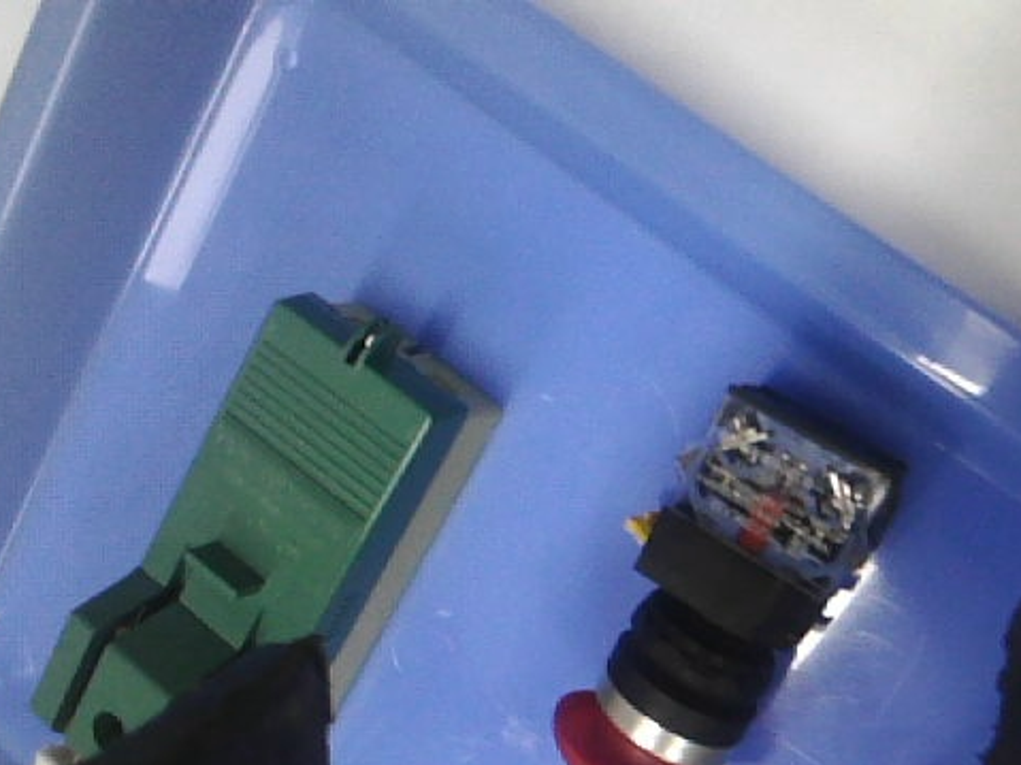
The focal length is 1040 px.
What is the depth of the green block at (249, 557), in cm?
22.2
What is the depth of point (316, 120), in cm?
23.3
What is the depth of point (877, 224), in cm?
19.8
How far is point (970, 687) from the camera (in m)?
0.203
